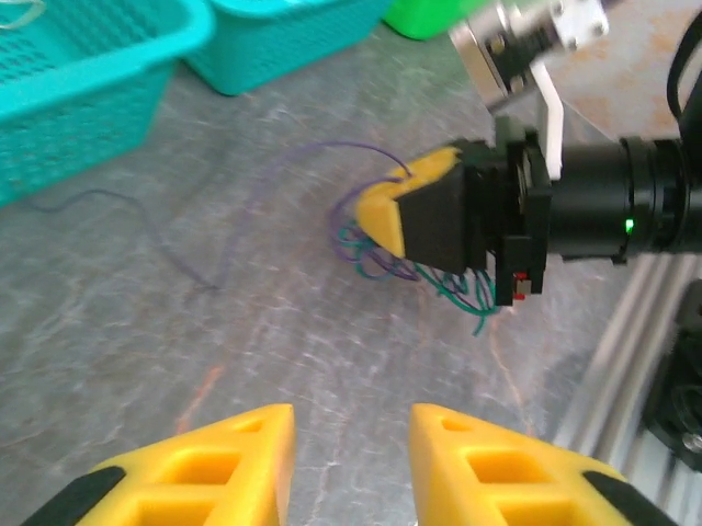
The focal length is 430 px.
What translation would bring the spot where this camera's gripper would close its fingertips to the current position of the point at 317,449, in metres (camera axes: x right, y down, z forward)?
(-0.017, 0.072, 0.152)

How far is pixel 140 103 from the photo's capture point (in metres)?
0.257

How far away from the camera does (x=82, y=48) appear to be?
1.027ft

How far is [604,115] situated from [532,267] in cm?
53.3

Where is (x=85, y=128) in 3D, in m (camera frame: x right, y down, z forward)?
(-0.146, -0.076, 0.240)

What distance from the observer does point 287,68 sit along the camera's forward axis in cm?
37.9

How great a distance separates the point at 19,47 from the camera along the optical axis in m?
0.312

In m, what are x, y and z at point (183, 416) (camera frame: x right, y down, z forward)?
(-0.088, 0.083, 0.232)

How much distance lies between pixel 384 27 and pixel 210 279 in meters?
0.380

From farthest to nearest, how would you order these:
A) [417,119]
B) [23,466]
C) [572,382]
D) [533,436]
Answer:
[417,119]
[572,382]
[533,436]
[23,466]

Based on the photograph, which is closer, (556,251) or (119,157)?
(556,251)

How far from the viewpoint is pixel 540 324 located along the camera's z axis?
1.132 ft

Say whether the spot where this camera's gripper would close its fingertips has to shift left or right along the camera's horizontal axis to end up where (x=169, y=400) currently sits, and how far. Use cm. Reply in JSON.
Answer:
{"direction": "left", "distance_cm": 9.7}

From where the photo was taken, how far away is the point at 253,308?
0.276 m

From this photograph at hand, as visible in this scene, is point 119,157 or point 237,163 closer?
point 119,157

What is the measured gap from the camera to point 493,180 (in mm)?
206

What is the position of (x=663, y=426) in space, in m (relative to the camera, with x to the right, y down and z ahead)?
(0.239, 0.123, 0.322)

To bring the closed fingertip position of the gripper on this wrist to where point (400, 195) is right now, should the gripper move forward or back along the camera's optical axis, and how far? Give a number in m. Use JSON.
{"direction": "forward", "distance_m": 0.129}

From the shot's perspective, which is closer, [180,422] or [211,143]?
[180,422]

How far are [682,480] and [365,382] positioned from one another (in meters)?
0.254

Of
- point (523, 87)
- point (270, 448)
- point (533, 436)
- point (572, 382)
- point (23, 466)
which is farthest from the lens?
point (572, 382)

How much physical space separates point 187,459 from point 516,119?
23.6 centimetres

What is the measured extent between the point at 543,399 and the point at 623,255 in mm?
145

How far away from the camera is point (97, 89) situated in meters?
0.196

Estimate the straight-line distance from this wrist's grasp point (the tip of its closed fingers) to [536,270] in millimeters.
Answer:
139

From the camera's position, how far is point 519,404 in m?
0.302

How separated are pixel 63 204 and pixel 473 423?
28.4 cm
